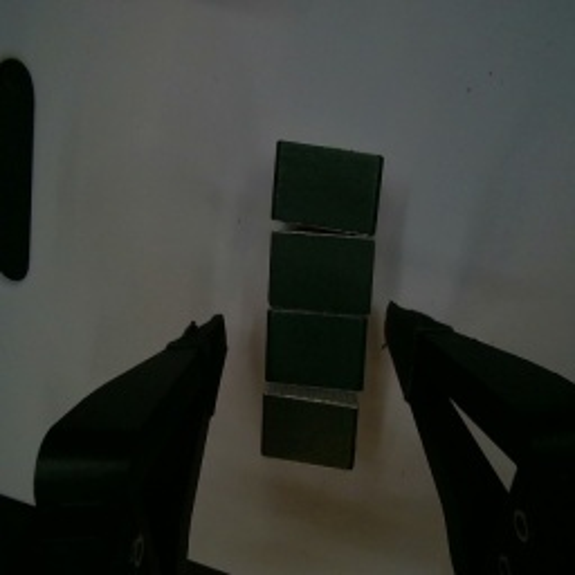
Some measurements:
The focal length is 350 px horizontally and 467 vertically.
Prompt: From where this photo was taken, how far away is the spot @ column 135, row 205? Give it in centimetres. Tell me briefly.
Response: Depth: 18.6 centimeters.

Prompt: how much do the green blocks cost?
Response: Can't tell from a photo.

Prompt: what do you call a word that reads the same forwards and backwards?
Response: It's called a palindrome.

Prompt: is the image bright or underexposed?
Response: It's underexposed, the whole scene looks dim.

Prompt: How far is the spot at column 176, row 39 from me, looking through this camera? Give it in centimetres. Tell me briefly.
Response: 17.2 centimeters.

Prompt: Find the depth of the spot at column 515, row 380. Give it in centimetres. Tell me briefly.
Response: Close to 8.4 centimeters.

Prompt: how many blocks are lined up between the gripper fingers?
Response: There are four blocks in the line.

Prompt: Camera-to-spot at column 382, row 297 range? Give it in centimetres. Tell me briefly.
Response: Approximately 17.4 centimeters.

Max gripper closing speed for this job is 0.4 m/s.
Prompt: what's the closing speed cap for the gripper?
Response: The cap is 0.4 m/s.

